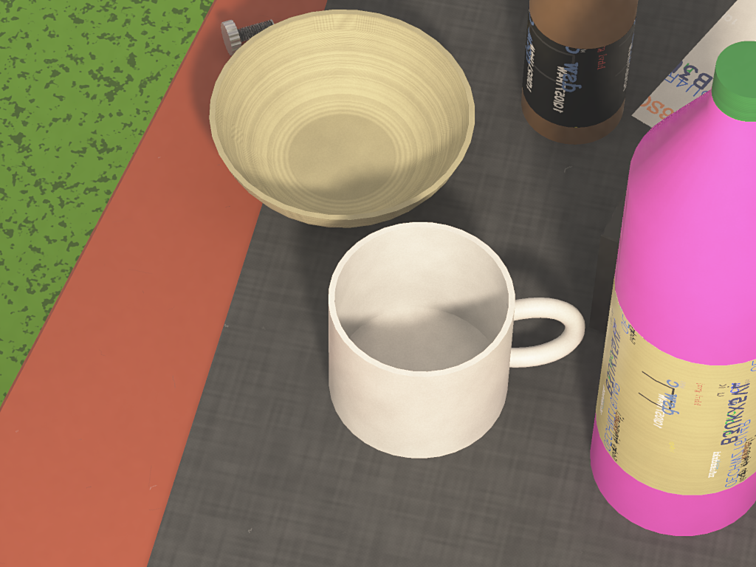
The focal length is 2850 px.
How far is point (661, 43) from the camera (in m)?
1.57
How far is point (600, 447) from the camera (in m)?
1.39
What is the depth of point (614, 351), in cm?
131.8
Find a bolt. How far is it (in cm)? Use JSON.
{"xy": [240, 35], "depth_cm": 156.1}
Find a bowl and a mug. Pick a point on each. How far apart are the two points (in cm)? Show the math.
Bowl: pixel (342, 117), depth ≈ 153.8 cm
Mug: pixel (429, 325), depth ≈ 146.2 cm
Gap across the image ≈ 12.0 cm
Depth gap = 153.8 - 146.2 = 7.6 cm
Total distance = √(gap across the image² + depth gap²) = √(12.0² + 7.6²) = 14.2 cm
